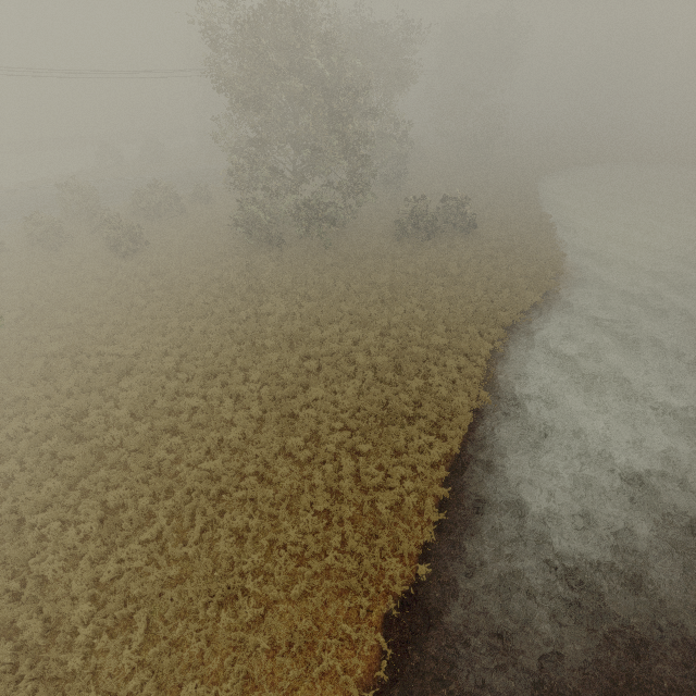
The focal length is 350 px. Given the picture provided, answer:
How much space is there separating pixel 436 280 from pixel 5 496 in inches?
916

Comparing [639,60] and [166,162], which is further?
[639,60]

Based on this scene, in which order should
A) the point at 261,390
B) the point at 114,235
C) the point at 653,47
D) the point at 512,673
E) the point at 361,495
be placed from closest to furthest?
the point at 512,673 < the point at 361,495 < the point at 261,390 < the point at 114,235 < the point at 653,47

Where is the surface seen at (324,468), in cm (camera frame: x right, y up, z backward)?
(-88, -451, -1307)

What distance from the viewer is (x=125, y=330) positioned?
18.9 m

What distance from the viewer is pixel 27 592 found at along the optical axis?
31.6 feet

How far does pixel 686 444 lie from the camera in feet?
47.6

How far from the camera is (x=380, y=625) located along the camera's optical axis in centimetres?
957

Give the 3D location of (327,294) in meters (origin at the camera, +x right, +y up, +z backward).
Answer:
(-1.33, 3.55, -22.95)

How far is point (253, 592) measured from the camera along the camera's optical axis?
10.1 m

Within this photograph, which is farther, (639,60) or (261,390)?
(639,60)

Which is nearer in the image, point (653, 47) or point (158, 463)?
point (158, 463)

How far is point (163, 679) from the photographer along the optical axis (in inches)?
334

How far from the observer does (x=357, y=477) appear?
12.9 metres

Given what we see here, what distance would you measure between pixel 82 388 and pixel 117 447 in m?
4.65

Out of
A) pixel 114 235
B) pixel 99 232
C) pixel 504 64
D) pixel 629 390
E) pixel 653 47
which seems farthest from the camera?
pixel 653 47

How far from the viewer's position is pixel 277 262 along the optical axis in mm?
25844

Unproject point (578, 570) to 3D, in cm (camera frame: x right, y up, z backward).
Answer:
(714, -690, -1080)

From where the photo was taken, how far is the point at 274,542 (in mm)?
11180
